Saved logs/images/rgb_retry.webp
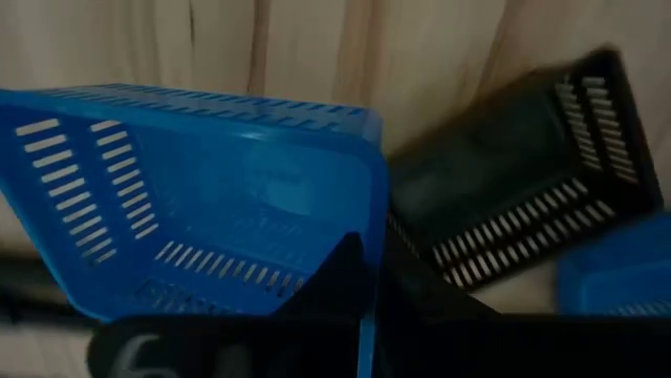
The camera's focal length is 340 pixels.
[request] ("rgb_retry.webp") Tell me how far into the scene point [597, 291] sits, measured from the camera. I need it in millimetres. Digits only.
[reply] 225
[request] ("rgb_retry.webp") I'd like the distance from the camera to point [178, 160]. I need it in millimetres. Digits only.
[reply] 158
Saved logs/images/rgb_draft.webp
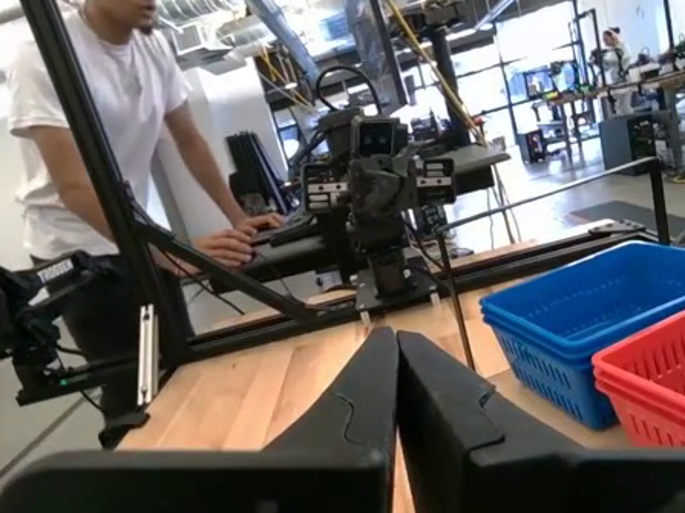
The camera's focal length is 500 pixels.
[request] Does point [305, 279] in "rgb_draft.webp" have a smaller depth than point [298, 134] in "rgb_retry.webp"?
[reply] no
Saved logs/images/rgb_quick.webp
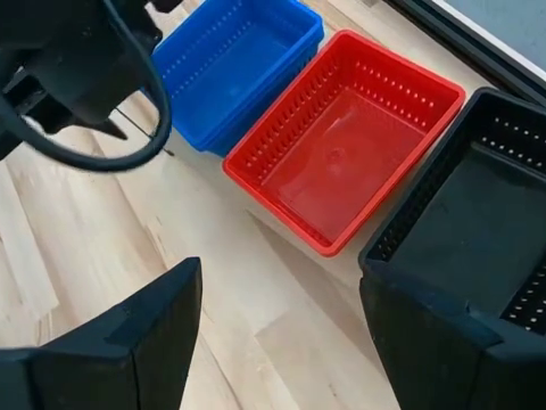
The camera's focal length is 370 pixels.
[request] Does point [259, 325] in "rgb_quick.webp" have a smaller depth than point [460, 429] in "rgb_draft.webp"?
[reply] no
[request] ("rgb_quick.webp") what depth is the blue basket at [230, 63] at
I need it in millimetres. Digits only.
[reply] 404
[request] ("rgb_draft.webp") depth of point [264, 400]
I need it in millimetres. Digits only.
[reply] 606
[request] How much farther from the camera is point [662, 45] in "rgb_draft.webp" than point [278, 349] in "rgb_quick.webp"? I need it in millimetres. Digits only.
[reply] 3546
